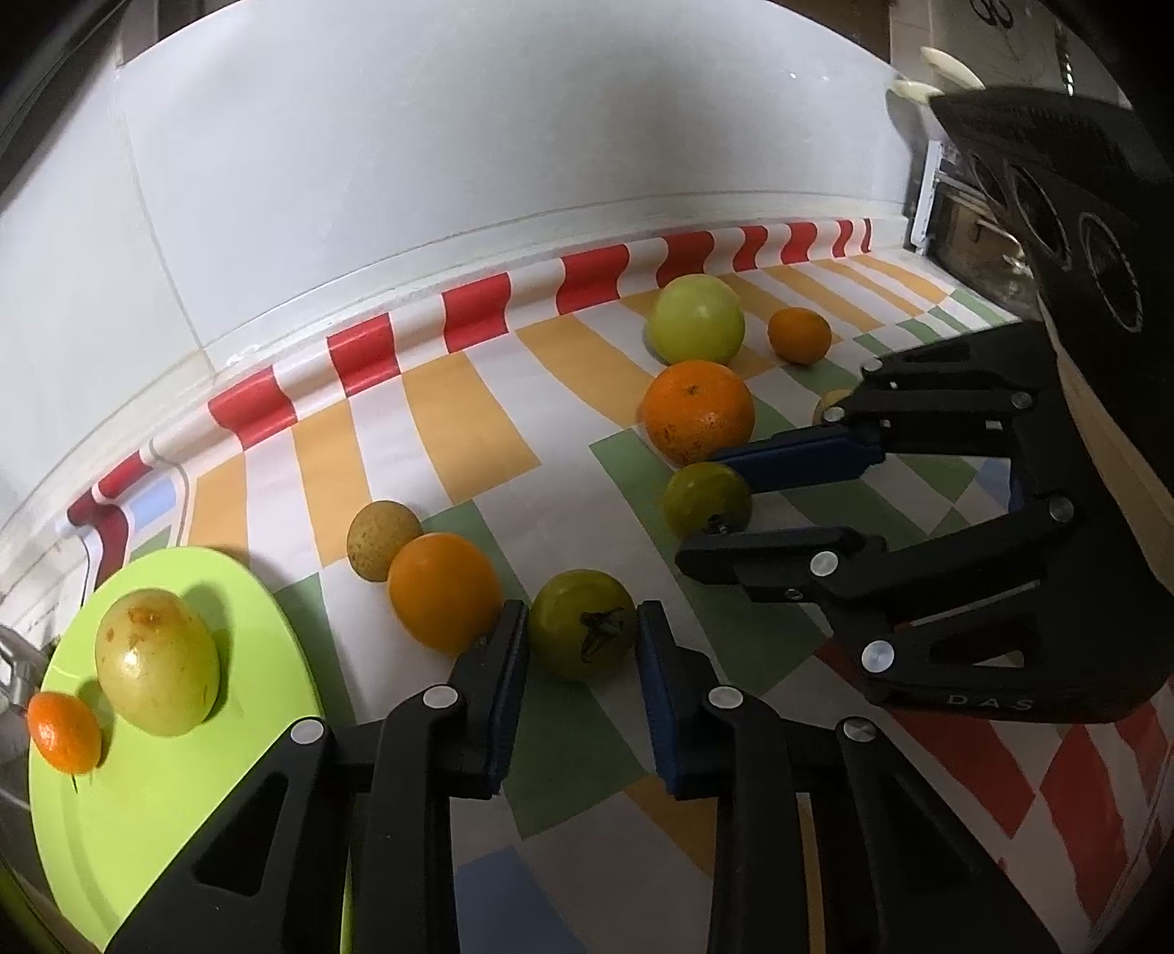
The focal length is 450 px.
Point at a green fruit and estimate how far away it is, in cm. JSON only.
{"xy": [580, 632], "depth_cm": 10.5}
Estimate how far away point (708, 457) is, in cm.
15.4
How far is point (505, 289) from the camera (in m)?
0.22
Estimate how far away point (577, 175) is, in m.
0.22
